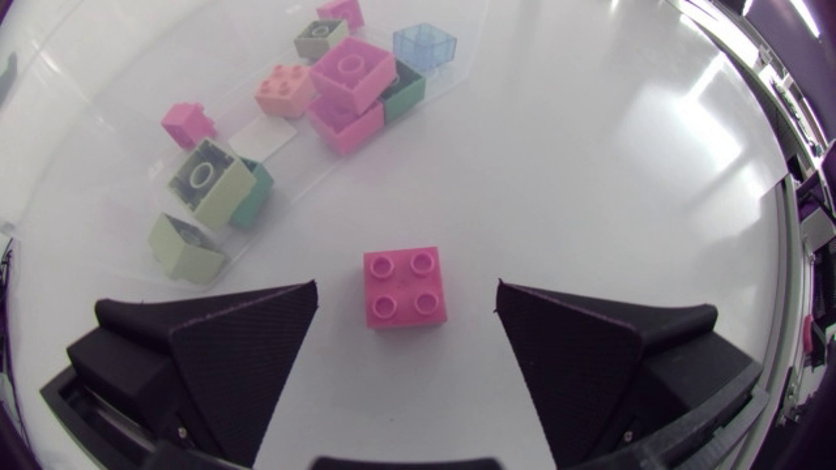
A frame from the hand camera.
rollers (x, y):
no rollers in this image
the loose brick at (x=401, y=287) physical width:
0.031 meters
